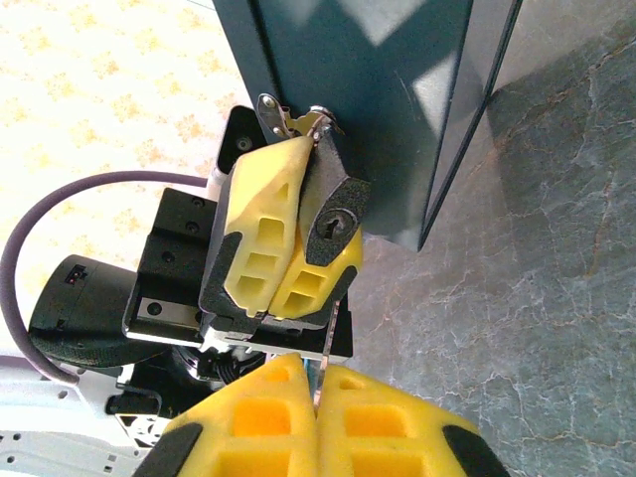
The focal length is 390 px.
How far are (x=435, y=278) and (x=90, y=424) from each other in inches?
10.13

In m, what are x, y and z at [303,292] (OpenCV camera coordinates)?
(-0.007, 0.022, 0.147)

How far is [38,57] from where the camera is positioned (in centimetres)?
72.6

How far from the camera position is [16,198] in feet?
2.34

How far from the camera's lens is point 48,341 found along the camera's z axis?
0.641 feet

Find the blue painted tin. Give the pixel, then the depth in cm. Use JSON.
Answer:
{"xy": [397, 89], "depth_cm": 11.0}

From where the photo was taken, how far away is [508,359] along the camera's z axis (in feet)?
0.56

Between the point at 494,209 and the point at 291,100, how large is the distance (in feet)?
0.43

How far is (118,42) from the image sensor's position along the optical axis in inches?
29.71

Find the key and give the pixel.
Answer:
(325,350)

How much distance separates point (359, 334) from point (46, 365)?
23.3cm

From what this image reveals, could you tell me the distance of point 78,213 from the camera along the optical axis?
2.408ft

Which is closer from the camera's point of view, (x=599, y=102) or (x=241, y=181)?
(x=241, y=181)

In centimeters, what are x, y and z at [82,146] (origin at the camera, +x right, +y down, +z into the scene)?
(-45.8, -17.0, 73.8)

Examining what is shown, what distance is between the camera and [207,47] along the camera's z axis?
0.79 meters

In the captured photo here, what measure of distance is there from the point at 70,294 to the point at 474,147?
0.813 ft

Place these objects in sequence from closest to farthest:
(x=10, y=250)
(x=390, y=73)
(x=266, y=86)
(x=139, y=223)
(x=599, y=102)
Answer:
(x=390, y=73) < (x=266, y=86) < (x=599, y=102) < (x=10, y=250) < (x=139, y=223)

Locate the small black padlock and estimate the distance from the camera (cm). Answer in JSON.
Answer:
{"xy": [333, 213], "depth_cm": 10.8}

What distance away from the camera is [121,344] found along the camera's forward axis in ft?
0.67

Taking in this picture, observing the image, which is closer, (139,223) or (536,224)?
(536,224)
